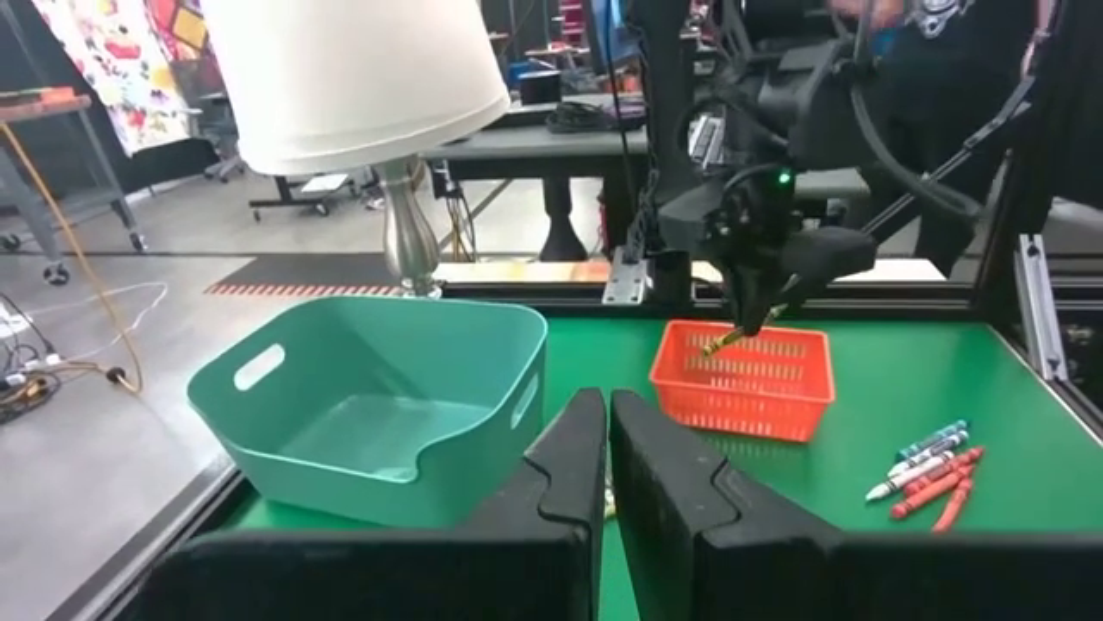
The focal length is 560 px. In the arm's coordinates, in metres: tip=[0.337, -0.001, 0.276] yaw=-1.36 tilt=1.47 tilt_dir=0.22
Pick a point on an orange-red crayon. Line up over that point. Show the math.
Orange-red crayon: at (905, 508)
Spot straight below the gripper: below the image
Offset right in the image ≈ 0.229 m
Offset up in the image ≈ 0.218 m
Image right, in the arm's axes = (cos(yaw), sin(yaw)) = (cos(-1.36), sin(-1.36)) = (0.209, -0.978)
Image up, in the arm's axes = (-sin(yaw), cos(yaw)) = (0.978, 0.209)
Move = offset right · image right + offset up · image up = 0.229 · (0.209, -0.978) + 0.218 · (0.978, 0.209) = (0.261, -0.178) m
Goal = tip + move = (0.337, -0.001) + (0.261, -0.178) = (0.598, -0.179) m
Length of the move = √(0.261² + (-0.178)²) = 0.316 m
Lined up before moving (within 0.02 m)? 0.316 ≥ 0.02, so no
